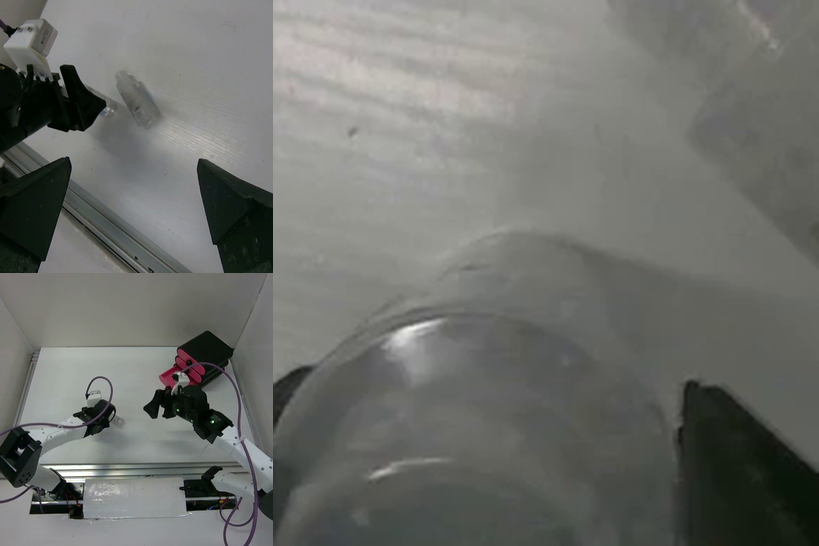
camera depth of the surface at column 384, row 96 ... 19.1 cm
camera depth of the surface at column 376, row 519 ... 9.8 cm
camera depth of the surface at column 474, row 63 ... 19.0 cm
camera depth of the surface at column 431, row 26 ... 18.9 cm
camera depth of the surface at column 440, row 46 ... 18.9 cm
